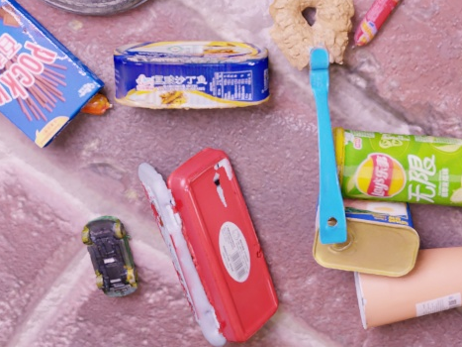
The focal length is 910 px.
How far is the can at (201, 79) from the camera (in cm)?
86.1
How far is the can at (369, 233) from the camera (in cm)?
91.5
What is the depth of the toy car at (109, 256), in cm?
95.1
